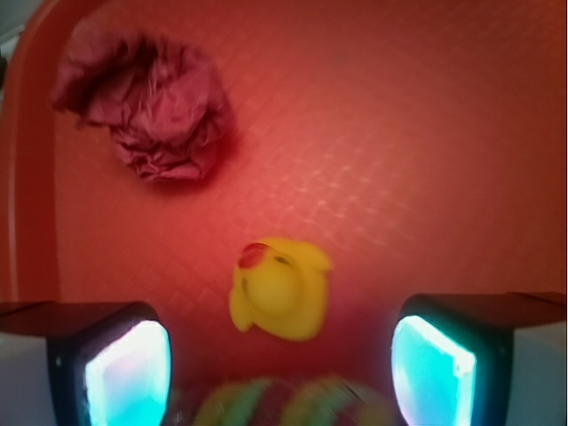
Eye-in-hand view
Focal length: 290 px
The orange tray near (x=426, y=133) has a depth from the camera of 114 mm.
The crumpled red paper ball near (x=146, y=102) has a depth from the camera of 92 mm.
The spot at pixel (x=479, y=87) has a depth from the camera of 114 mm.
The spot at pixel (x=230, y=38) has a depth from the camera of 128 mm.
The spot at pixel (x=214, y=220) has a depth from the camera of 116 mm.
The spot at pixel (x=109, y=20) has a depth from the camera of 136 mm.
